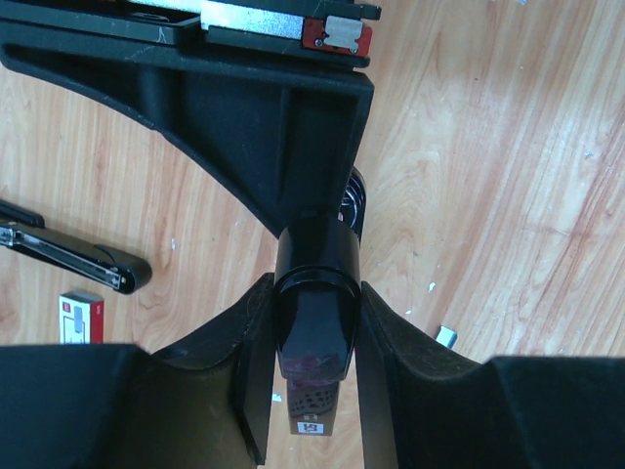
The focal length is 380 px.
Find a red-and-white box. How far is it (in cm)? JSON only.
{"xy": [81, 310], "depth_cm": 35.6}
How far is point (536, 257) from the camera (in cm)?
25.0
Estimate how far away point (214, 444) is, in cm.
6.6
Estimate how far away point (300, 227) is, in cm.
13.2
